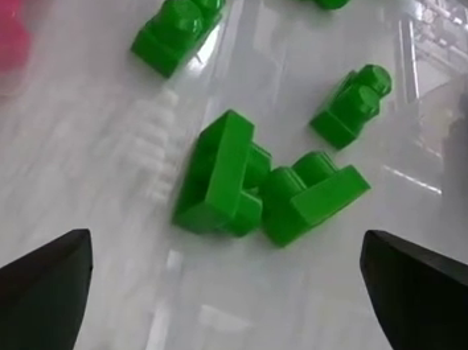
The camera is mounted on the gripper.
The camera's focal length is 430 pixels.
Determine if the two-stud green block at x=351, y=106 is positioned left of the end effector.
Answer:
No.
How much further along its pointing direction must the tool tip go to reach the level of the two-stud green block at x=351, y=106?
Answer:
198 mm.
